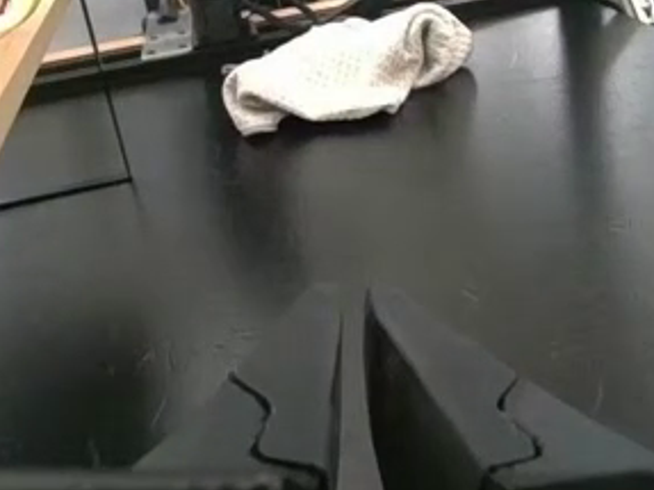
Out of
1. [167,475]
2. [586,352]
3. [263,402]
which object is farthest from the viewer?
[586,352]

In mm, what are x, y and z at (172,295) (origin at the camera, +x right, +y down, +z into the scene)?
(-82, 26, 389)

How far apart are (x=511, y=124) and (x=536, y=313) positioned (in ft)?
0.666

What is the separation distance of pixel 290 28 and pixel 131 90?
0.556 ft

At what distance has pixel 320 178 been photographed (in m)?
0.476

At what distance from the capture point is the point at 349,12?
2.372ft

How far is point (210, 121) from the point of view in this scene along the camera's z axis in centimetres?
58.3

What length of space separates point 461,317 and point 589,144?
0.609ft

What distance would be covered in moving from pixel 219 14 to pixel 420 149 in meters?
0.309

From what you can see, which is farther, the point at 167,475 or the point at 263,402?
the point at 263,402

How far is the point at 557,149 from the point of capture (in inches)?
18.36

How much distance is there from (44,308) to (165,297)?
68mm

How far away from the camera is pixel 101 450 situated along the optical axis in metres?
0.303

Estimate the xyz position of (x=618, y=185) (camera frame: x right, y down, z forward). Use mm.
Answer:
(164, -34, 424)

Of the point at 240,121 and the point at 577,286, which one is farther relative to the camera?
the point at 240,121

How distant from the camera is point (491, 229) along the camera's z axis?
402 mm

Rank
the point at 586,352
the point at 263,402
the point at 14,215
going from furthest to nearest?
the point at 14,215 > the point at 586,352 > the point at 263,402

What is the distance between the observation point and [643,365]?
306 mm

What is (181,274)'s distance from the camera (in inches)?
15.91

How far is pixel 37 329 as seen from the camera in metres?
0.379

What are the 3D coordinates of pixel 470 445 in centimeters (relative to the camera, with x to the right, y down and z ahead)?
(1.2, 1.7, 6.4)

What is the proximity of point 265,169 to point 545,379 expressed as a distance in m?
0.255

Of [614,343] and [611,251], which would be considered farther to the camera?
[611,251]
